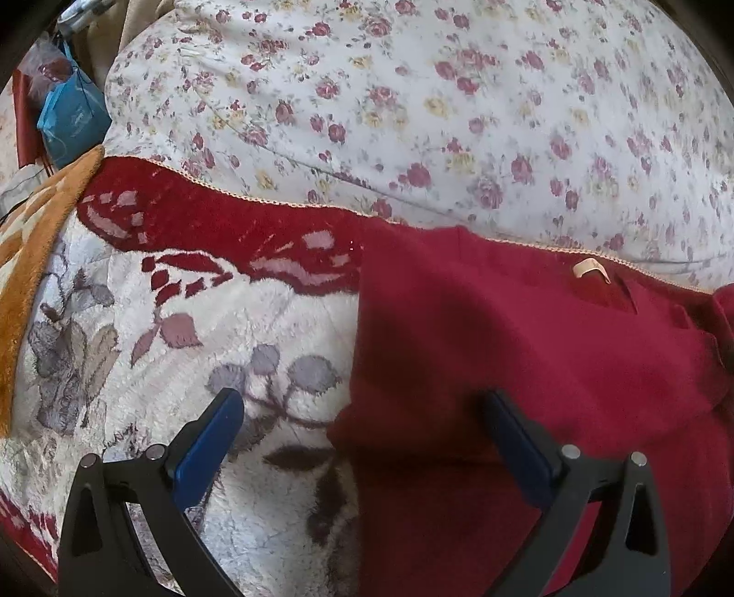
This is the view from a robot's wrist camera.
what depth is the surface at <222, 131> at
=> 26.5 centimeters
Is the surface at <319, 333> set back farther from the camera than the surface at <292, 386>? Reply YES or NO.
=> YES
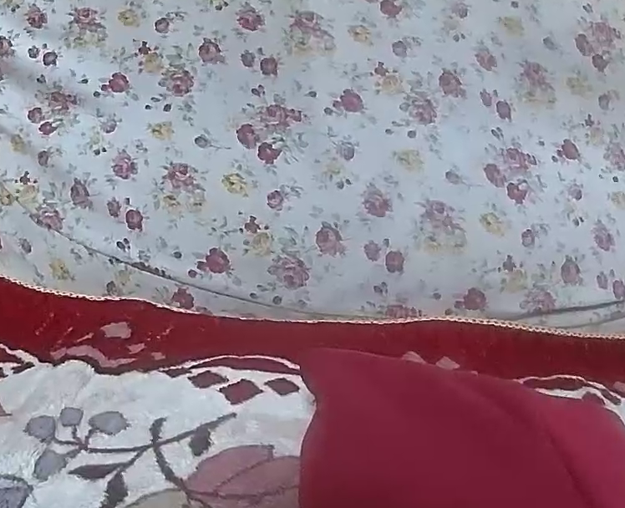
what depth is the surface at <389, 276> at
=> 50.3 centimeters
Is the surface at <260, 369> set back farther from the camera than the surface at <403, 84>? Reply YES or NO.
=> NO
